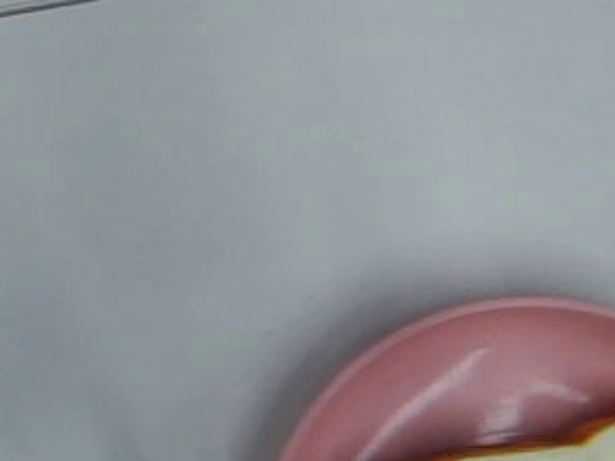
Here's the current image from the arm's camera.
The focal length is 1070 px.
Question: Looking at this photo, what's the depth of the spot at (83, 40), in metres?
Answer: 0.367

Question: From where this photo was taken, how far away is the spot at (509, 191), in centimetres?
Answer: 39.8

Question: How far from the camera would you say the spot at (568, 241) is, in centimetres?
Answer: 40.0

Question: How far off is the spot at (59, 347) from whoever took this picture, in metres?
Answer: 0.348

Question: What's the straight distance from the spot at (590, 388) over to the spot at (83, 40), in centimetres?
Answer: 21.3

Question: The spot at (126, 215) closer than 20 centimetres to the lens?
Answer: No

